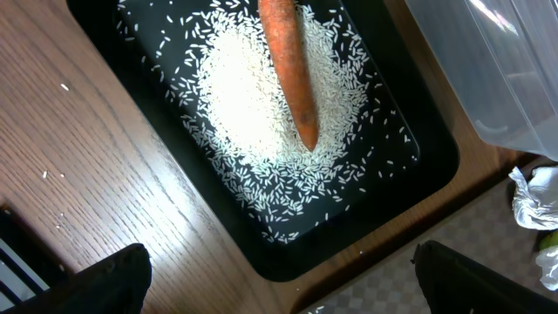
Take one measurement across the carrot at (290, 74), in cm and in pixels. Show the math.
Actual size ≈ 2.4 cm
Endpoints: (278, 77), (308, 70)
Apparent size = √((308 − 278)² + (77 − 70)²) = 31 px
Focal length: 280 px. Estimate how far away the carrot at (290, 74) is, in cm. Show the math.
Depth = focal length × actual size ÷ apparent size = 280 × 2.4 ÷ 31 = 21.7 cm
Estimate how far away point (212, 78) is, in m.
0.234
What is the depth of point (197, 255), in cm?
26.2
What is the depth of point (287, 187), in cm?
25.4
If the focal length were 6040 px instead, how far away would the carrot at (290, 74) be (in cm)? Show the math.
Depth = focal length × actual size ÷ apparent size = 6040 × 2.4 ÷ 31 = 467.6 cm
